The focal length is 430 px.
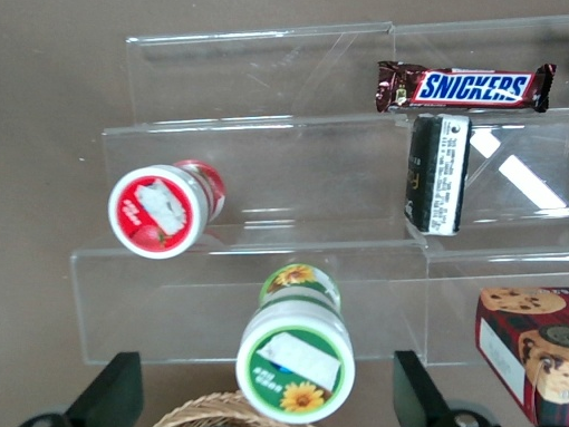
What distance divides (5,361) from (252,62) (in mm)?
410

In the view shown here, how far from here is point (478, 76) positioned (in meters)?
0.340

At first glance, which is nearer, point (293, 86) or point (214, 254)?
point (214, 254)

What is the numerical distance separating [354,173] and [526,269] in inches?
7.08

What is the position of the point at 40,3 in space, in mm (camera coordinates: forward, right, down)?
(398, -226, -194)

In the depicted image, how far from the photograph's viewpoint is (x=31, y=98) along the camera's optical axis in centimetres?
41.5

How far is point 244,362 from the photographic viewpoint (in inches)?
7.76

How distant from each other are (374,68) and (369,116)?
4.3 cm

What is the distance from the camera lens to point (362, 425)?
1.496ft

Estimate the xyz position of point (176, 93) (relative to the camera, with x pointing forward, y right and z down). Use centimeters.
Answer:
(40.5, -10.1, -11.3)

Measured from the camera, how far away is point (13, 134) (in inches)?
16.62

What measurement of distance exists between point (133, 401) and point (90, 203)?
33.5 cm

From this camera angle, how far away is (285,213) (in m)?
0.418

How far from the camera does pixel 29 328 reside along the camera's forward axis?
18.09 inches

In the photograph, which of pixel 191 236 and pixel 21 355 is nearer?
pixel 191 236

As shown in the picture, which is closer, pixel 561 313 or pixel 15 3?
pixel 561 313

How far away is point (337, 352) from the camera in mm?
194

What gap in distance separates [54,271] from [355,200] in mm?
315

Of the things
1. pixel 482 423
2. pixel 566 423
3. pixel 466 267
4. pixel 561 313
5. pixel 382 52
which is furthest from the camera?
pixel 382 52

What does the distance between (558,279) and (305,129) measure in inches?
9.39

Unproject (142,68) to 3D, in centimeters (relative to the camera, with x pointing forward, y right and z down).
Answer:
(40.3, -13.3, -13.6)

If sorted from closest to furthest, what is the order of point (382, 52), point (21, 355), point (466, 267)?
1. point (466, 267)
2. point (382, 52)
3. point (21, 355)

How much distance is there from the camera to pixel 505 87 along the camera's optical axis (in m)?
0.340
